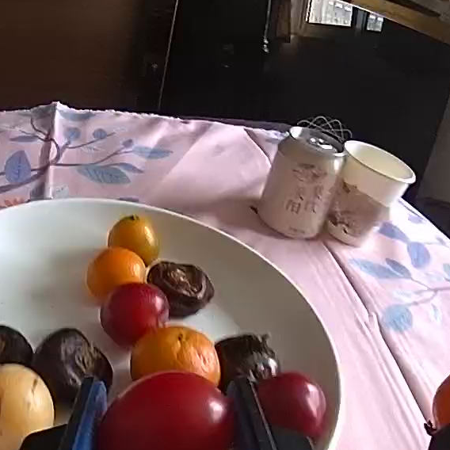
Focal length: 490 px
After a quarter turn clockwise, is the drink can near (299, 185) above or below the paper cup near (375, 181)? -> Above.
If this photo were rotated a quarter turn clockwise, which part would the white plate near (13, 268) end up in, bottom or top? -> Top.
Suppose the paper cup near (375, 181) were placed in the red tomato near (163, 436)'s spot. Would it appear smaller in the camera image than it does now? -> No.
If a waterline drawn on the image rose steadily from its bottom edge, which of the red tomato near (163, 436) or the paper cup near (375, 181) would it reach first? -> The red tomato.
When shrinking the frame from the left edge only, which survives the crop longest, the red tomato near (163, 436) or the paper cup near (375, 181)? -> The paper cup.
